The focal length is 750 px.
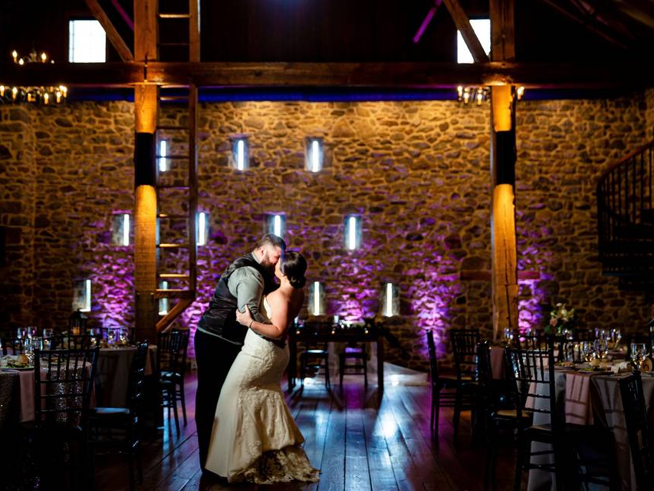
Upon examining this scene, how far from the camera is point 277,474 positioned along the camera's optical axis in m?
5.09

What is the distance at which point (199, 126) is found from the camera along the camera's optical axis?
1323 cm

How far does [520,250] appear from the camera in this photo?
1318 centimetres

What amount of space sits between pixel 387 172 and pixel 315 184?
129 centimetres

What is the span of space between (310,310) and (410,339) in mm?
1800

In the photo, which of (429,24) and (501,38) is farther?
(429,24)

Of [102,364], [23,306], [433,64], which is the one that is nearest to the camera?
[102,364]

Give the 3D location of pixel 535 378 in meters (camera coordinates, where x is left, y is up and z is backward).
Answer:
(-1.37, -0.88, -4.97)

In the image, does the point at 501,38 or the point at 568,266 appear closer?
the point at 501,38

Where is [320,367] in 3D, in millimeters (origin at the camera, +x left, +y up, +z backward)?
(90, -1782, -11016)

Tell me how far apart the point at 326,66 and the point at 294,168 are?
3927mm

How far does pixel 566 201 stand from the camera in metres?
13.2

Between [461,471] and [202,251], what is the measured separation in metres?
8.41

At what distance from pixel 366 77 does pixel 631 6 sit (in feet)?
12.9

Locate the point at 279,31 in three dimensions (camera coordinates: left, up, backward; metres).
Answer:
(0.86, 3.88, -13.57)

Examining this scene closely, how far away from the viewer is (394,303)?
13167 millimetres

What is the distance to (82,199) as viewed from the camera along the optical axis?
1321cm

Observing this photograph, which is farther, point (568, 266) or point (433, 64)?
point (568, 266)

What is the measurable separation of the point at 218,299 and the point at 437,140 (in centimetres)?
862

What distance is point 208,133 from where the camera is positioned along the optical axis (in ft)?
43.4

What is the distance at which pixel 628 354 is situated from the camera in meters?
6.00

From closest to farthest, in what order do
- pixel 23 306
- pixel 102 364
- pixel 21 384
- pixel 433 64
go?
pixel 21 384, pixel 102 364, pixel 433 64, pixel 23 306

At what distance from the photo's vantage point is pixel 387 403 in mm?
9137
